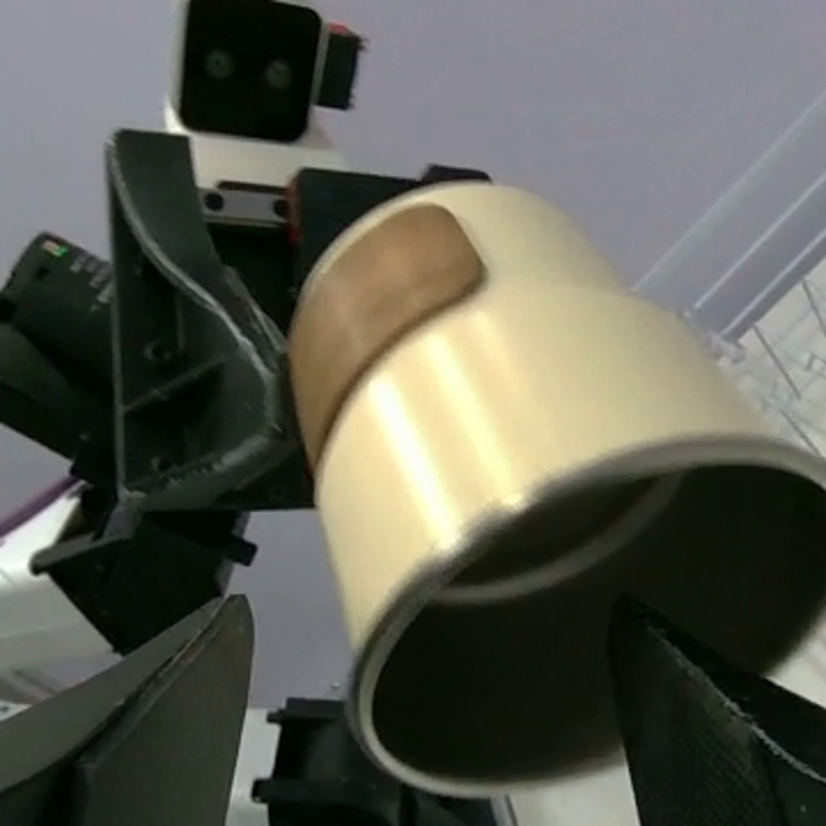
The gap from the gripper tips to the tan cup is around five centimetres.
